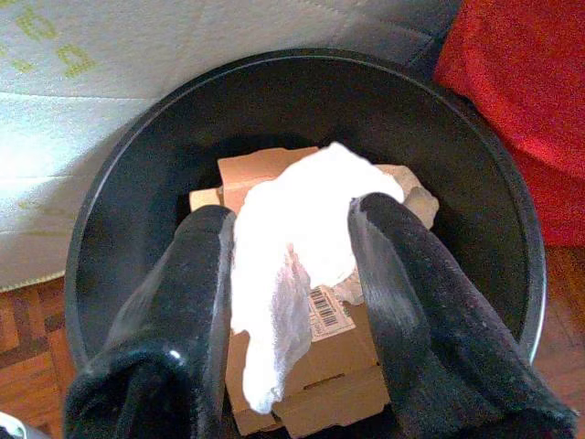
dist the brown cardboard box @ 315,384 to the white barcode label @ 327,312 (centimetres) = 6
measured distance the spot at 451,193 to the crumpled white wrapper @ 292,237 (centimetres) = 22
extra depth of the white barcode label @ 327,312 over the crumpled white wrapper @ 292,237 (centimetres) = 23
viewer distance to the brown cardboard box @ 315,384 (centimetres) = 32
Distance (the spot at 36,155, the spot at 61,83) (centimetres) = 8
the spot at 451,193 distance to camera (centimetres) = 29
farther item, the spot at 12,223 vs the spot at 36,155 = spot at 12,223
